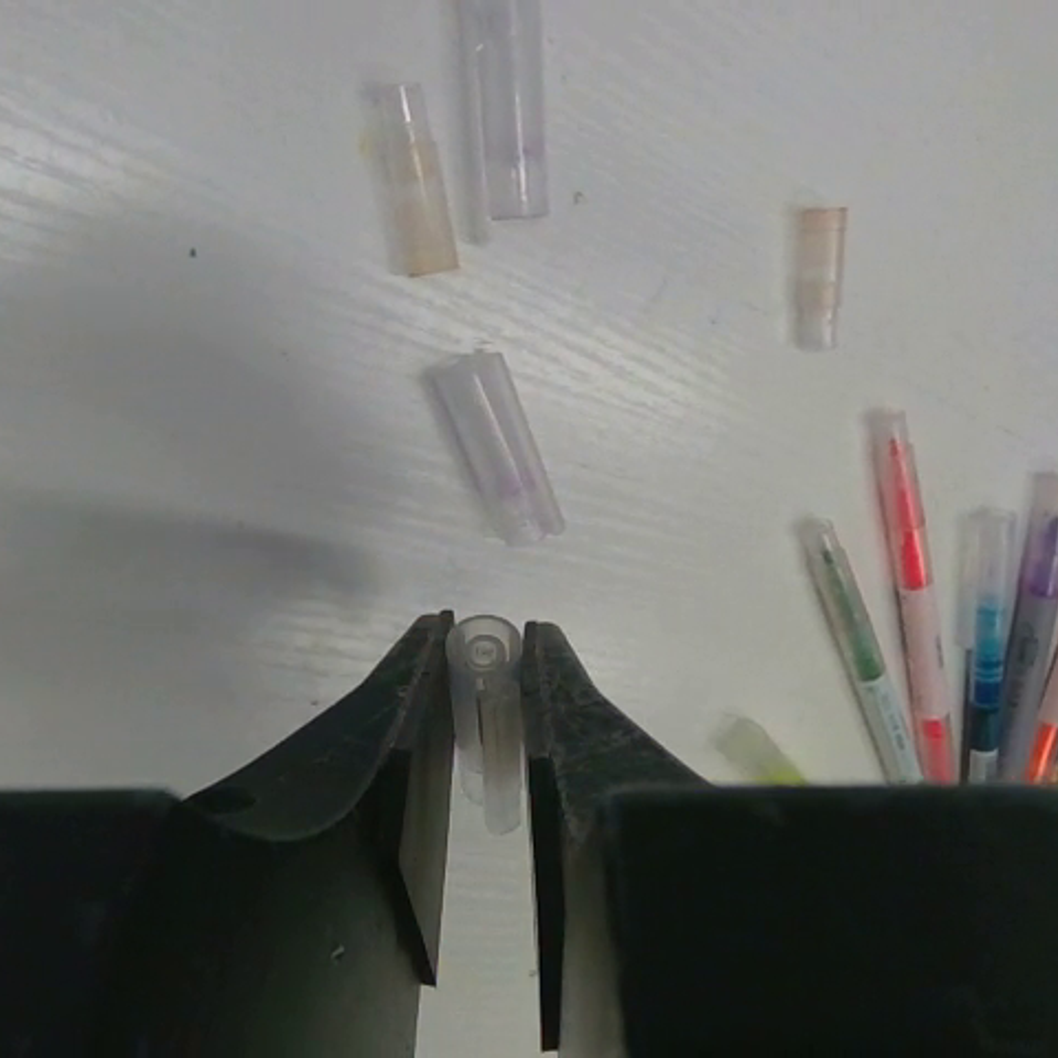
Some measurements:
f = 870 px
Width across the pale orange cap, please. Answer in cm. approximately 1.1 cm
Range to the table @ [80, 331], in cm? approximately 14.4 cm
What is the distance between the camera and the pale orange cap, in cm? approximately 16.1 cm
